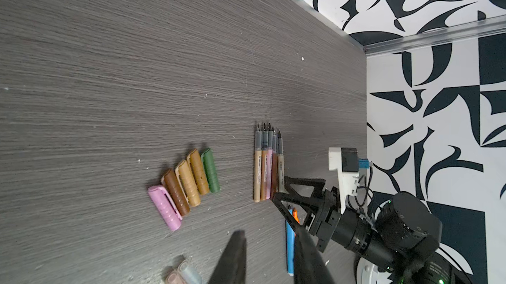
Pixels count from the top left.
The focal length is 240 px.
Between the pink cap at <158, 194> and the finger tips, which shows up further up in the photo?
the pink cap at <158, 194>
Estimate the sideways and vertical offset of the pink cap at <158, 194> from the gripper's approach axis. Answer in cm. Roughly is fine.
left: 12 / down: 11
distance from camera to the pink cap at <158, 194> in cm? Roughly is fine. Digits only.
27
